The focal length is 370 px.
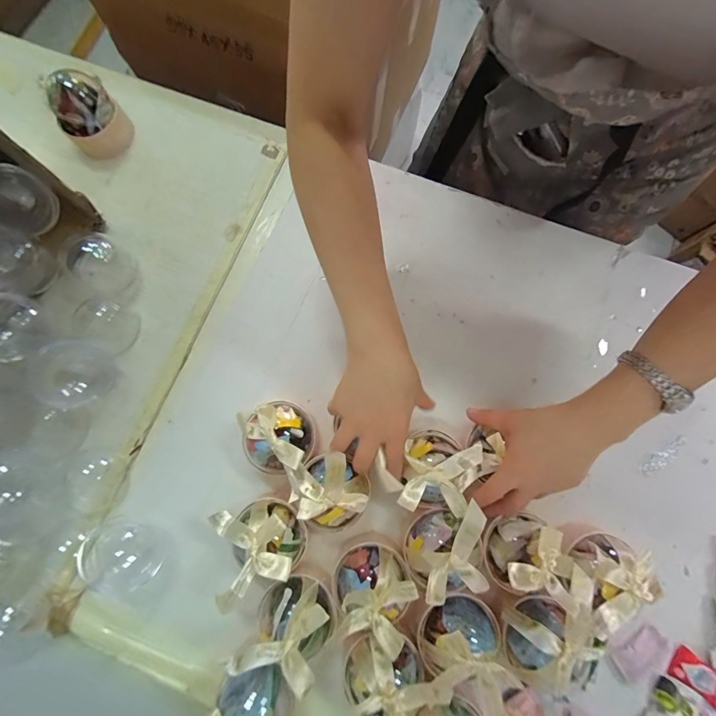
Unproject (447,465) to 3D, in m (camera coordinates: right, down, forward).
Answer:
(0.091, 0.109, 0.373)

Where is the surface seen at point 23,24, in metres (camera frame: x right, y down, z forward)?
(-1.395, -1.392, 1.526)

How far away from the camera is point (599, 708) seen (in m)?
0.395

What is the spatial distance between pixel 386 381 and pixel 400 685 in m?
0.283

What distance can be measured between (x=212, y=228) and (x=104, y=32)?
1.811m

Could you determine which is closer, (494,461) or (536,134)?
(494,461)

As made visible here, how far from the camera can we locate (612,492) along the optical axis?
1.462 feet

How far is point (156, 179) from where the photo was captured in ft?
1.748

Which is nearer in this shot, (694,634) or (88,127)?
(694,634)

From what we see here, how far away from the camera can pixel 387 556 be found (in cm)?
38.3

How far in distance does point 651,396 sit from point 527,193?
1.301ft

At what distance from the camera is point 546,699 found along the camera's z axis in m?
0.390

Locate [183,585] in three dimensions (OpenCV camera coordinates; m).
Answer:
(-0.204, 0.267, 0.434)

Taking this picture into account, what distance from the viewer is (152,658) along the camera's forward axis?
1.356 ft

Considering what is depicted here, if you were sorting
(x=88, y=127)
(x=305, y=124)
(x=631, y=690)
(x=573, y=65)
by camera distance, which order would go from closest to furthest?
(x=305, y=124) → (x=573, y=65) → (x=631, y=690) → (x=88, y=127)

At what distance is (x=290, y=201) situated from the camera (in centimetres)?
51.9

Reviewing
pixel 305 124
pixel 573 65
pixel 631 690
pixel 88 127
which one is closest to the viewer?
pixel 305 124

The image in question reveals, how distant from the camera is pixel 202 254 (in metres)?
0.505

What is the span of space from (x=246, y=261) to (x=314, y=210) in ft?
0.718

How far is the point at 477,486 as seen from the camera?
0.379 metres

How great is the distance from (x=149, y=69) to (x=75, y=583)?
865 millimetres

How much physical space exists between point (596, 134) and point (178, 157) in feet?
1.809
